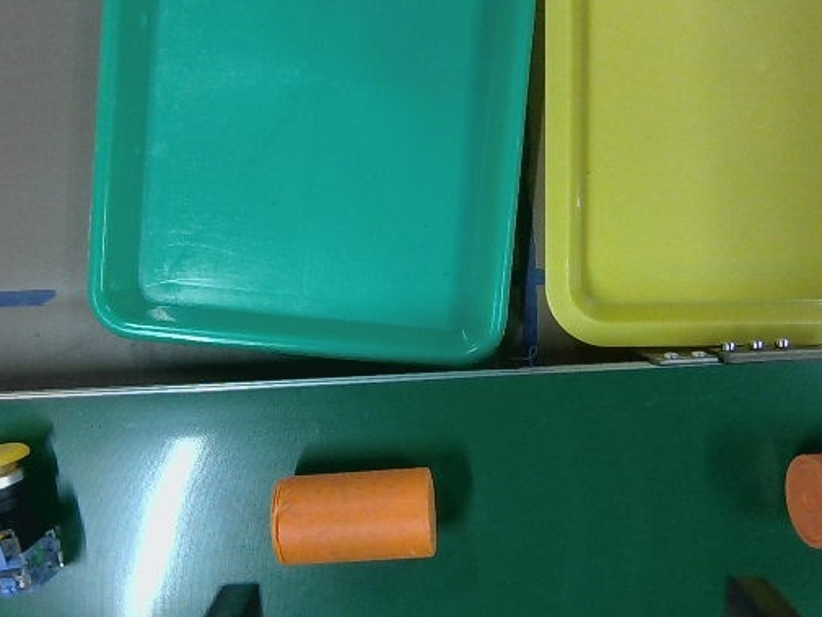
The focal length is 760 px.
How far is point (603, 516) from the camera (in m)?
0.407
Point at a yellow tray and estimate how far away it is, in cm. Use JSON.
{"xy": [747, 105], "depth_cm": 45.4}
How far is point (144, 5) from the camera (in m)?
0.457
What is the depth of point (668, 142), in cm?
45.7
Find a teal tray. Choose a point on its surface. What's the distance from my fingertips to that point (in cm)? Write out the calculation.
Where the fingertips would meet: at (487, 596), depth: about 16.0 cm
Teal tray: at (314, 91), depth: about 46.4 cm
Ahead = object depth - fingertip depth = 46.4 - 16.0 = 30.4 cm
Right of the fingertips: about -8.3 cm
Down from the fingertips: about -20.0 cm
Total distance = sqrt(ahead^2 + right^2 + down^2) = sqrt(30.4^2 + (-8.3)^2 + (-20.0)^2) = 37.3 cm
